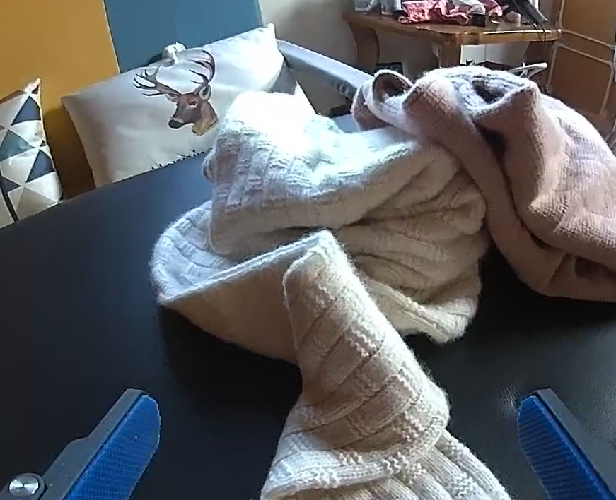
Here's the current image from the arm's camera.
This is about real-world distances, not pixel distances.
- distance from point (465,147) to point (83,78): 0.91 metres.
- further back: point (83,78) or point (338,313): Point (83,78).
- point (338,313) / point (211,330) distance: 0.11 metres.
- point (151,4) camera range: 0.86 metres.
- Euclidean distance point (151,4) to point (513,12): 1.00 metres.
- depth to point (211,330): 0.28 metres.
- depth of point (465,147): 0.26 metres.
